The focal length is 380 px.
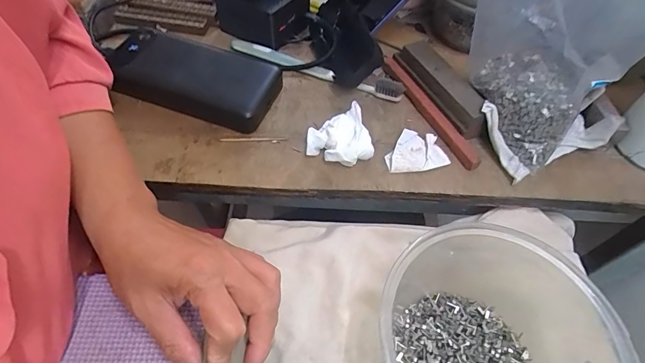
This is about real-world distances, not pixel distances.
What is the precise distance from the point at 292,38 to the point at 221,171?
0.179m

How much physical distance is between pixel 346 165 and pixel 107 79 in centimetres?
20.8

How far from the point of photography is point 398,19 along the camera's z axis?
46.8cm

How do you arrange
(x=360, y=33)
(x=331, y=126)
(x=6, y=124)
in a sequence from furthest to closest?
(x=360, y=33) → (x=331, y=126) → (x=6, y=124)

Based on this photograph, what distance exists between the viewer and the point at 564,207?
327mm

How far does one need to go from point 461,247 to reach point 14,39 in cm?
32.4

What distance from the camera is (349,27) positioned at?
0.383 m

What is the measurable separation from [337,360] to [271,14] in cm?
30.9

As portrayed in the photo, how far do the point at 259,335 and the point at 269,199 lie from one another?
154mm

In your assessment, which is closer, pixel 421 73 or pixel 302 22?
pixel 421 73

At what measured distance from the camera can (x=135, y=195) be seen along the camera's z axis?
0.271 metres

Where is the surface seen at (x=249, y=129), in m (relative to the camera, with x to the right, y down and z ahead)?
(-0.064, -0.046, 0.337)

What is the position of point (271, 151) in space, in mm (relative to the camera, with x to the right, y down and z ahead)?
(-45, -26, 335)

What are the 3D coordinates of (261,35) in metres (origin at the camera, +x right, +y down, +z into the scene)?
(-0.062, -0.149, 0.392)

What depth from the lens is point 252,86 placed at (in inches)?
13.50

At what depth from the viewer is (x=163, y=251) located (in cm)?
23.2

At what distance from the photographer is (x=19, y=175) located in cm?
18.3

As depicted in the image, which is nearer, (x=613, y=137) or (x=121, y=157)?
(x=121, y=157)

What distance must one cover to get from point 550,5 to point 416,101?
0.425 ft

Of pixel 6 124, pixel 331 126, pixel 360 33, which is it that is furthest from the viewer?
pixel 360 33

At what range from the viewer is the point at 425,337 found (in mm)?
274

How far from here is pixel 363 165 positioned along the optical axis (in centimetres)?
33.1

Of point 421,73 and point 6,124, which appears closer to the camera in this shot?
point 6,124
